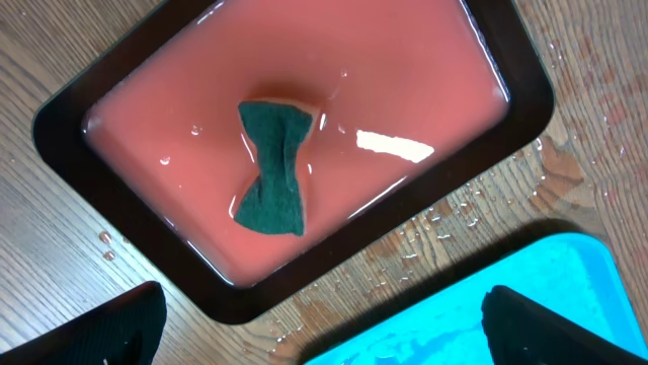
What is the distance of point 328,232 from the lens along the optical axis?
10.01 inches

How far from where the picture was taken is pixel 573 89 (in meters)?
0.23

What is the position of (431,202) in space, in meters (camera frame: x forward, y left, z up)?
(0.216, -0.070, -0.012)

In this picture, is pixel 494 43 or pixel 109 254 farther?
pixel 109 254

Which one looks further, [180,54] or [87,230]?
[87,230]

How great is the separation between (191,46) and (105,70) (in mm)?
51

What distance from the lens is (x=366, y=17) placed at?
0.681 feet

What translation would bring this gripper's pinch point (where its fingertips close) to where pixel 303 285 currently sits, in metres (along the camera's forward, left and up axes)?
(0.135, 0.014, -0.037)

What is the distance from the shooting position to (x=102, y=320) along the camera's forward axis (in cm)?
6.9

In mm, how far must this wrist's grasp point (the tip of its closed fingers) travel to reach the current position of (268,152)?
131

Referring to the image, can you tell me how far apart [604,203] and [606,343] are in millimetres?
268

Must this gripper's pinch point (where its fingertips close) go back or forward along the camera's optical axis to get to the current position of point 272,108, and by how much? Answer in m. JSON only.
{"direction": "forward", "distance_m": 0.104}

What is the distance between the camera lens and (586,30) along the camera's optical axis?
0.22m

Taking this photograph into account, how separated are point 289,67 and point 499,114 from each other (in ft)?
0.49

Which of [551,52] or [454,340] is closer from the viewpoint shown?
[551,52]

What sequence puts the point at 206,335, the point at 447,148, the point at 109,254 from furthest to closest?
the point at 206,335
the point at 109,254
the point at 447,148

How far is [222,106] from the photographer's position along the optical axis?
0.724 feet

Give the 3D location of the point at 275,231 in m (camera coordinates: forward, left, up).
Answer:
(0.229, 0.034, -0.033)

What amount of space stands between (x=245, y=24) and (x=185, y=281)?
0.580 ft

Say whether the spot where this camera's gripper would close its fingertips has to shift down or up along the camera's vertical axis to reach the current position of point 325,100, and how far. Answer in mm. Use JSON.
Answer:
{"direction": "up", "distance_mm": 90}

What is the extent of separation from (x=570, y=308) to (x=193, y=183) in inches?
13.50

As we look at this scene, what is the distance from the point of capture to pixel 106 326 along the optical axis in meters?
0.07

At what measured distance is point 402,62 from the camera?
0.22m

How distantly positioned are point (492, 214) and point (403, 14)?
0.17 m

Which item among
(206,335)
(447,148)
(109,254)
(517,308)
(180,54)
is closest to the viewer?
(517,308)

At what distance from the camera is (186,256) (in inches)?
9.67

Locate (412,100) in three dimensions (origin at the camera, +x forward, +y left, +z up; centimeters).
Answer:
(22.5, -6.0, 5.7)
